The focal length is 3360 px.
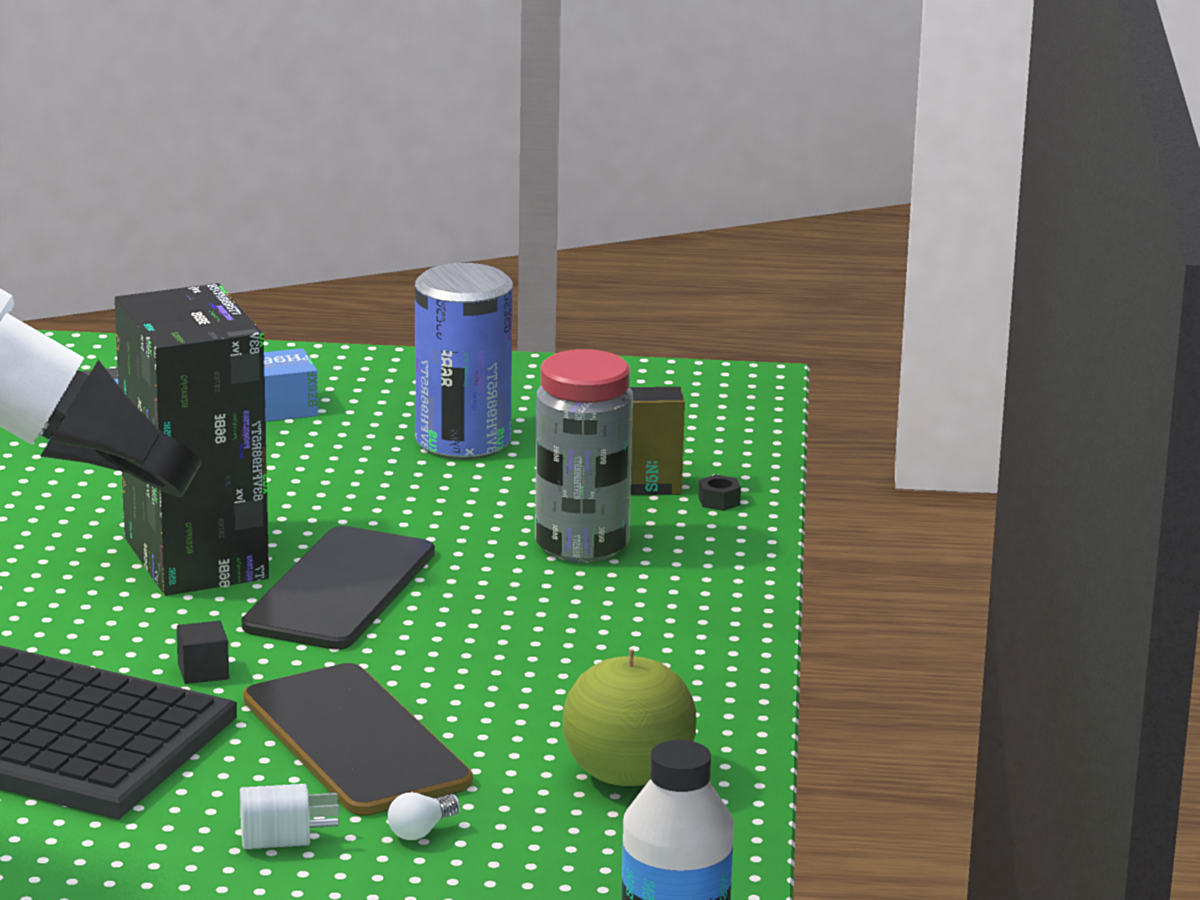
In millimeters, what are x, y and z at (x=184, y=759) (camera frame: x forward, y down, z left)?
(1899, 175, 235)

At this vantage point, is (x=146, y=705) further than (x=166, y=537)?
No

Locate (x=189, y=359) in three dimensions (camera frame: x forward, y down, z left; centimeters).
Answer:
(204.0, -5.5, 25.0)

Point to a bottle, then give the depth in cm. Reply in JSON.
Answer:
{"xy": [678, 830], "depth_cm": 166.1}

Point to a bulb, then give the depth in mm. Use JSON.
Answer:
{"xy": [419, 814], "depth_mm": 1817}

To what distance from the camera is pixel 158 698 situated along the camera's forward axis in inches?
76.29

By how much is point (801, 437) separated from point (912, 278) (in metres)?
1.955

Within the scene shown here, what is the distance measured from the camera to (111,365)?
2438 millimetres

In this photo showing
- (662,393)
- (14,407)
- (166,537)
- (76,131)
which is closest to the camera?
(14,407)

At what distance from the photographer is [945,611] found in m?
4.071

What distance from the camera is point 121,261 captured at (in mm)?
4903

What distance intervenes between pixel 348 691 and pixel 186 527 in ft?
0.604

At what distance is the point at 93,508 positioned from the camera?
2.213m

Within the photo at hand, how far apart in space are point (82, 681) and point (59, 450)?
1.107 ft

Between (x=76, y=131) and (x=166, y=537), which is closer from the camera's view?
(x=166, y=537)

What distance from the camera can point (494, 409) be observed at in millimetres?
2286

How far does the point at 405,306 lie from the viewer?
4959mm

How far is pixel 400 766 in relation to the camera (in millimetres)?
1888

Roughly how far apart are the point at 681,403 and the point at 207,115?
2.757 metres
